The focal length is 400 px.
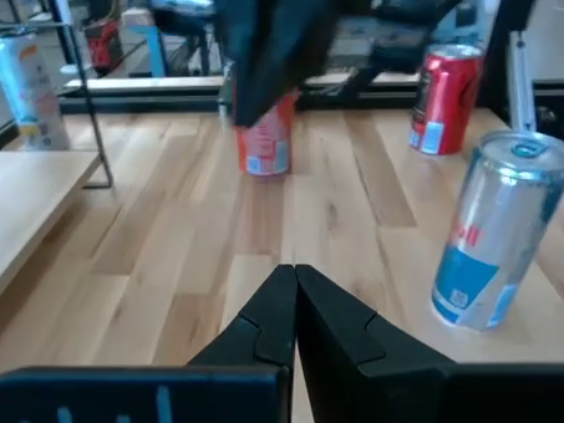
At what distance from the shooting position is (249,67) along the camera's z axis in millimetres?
220

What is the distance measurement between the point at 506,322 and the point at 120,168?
45.0 centimetres

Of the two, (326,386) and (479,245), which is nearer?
(326,386)

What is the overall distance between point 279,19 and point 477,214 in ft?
0.55

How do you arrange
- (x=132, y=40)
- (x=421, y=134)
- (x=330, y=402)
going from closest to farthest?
(x=330, y=402) → (x=421, y=134) → (x=132, y=40)

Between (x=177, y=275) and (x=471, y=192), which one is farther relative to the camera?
(x=177, y=275)

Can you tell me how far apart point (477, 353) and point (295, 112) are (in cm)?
45.7

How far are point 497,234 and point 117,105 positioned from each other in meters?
0.61

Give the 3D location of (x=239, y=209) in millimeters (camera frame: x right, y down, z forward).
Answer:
(-46, -2, 430)

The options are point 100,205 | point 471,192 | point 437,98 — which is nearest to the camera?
point 471,192

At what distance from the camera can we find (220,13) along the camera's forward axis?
23.3cm

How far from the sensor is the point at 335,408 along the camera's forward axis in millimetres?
70

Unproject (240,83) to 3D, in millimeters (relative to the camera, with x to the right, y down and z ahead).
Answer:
(-23, -70, 219)

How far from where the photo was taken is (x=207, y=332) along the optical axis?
30.0 centimetres

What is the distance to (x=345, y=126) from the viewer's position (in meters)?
0.60

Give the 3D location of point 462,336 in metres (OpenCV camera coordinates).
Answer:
(0.130, 0.091, 0.297)

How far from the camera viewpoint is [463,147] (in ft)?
1.77

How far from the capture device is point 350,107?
653 mm

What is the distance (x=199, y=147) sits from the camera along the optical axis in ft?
1.81

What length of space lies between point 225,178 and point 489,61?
0.44 m

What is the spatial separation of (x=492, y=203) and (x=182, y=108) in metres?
0.54

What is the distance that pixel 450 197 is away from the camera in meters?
0.45

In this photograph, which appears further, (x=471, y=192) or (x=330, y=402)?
(x=471, y=192)
